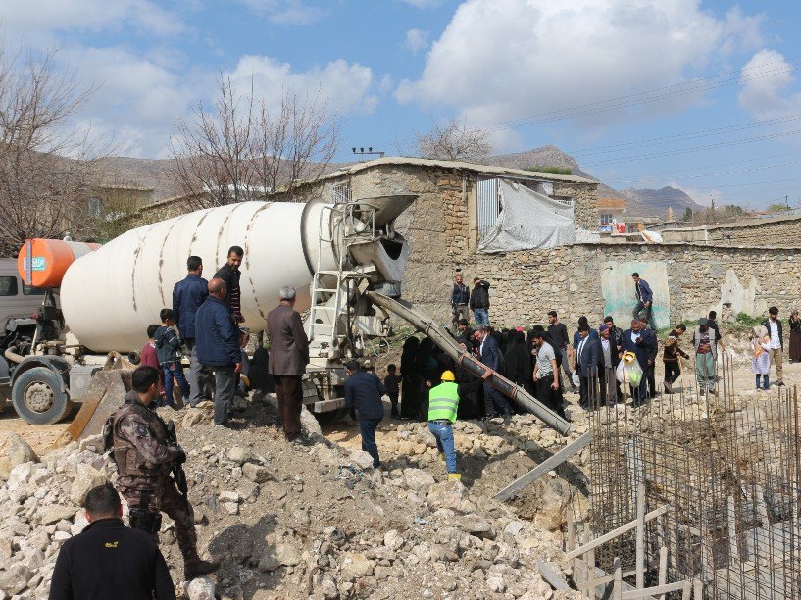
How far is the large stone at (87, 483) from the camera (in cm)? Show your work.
Endpoints: (94, 467), (79, 505)
Real size ≈ 32.3 cm
Size in pixels = √((94 − 79)² + (505 − 467)²) = 41 px
Focal length ≈ 710 px
Distance from the camera = focal length × real size ÷ size in pixels = 710 × 32.3 ÷ 41 = 559.3 cm
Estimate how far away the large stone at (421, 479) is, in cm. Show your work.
Endpoints: (403, 479), (434, 479)
Real size ≈ 33.1 cm
Size in pixels = 434 − 403 = 31 px
Distance from the camera = focal length × real size ÷ size in pixels = 710 × 33.1 ÷ 31 = 758.1 cm
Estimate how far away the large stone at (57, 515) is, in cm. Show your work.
Endpoints: (36, 519), (74, 508)
Real size ≈ 30.4 cm
Size in pixels = √((74 − 36)² + (519 − 508)²) = 40 px
Distance from the camera = focal length × real size ÷ size in pixels = 710 × 30.4 ÷ 40 = 539.6 cm
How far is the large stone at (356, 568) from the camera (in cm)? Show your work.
Endpoints: (340, 565), (375, 565)
Real size ≈ 27.9 cm
Size in pixels = 375 − 340 = 35 px
Distance from the camera = focal length × real size ÷ size in pixels = 710 × 27.9 ÷ 35 = 566.0 cm
